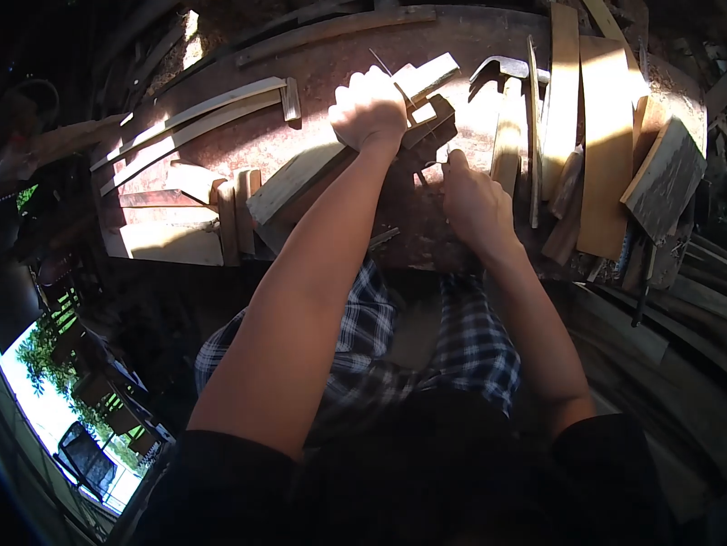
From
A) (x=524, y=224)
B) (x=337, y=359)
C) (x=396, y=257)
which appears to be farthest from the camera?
(x=396, y=257)

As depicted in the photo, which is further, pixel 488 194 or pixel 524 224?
pixel 524 224

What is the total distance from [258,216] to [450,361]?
1.375ft

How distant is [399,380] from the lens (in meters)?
0.41

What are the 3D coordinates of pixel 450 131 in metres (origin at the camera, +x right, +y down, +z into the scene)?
(0.132, -0.223, 0.384)

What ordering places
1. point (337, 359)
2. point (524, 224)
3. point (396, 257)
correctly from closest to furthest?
1. point (337, 359)
2. point (524, 224)
3. point (396, 257)

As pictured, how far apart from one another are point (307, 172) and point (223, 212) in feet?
0.82

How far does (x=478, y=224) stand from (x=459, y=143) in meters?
0.20

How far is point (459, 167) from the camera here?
28.2 centimetres

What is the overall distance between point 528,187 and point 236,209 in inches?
22.00

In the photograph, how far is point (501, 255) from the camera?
259mm

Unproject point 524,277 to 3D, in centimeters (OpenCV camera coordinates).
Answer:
(16.5, 0.4, 25.3)

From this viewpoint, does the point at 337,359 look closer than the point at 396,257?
Yes

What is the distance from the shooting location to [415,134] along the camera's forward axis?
0.40 m

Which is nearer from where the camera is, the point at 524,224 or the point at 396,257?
the point at 524,224

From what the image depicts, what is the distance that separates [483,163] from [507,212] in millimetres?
161

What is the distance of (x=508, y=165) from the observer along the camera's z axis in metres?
0.35

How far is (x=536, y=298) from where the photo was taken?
0.25 metres

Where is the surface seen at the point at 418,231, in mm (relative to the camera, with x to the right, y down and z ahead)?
(96, -73, 483)

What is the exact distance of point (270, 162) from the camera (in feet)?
1.66

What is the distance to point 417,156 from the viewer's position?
0.42 metres

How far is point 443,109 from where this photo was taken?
343 millimetres

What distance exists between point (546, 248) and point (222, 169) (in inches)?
26.39
